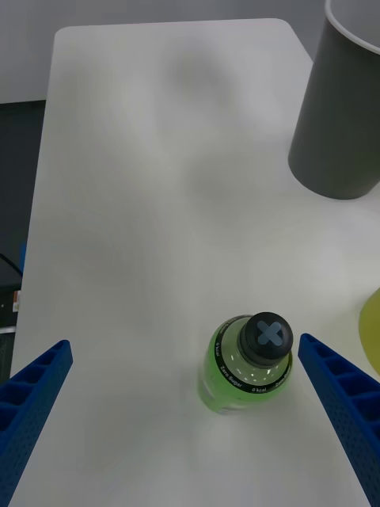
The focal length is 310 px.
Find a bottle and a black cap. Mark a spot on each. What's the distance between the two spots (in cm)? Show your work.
Bottle: at (241, 361), depth ≈ 20.5 cm
Black cap: at (265, 338), depth ≈ 18.4 cm
Gap across the image ≈ 2.3 cm
Depth gap = 20.5 - 18.4 = 2.1 cm
Total distance = √(gap across the image² + depth gap²) = √(2.3² + 2.1²) = 3.1 cm
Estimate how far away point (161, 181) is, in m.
0.521
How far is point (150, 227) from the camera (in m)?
0.473
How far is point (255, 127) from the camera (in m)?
0.600
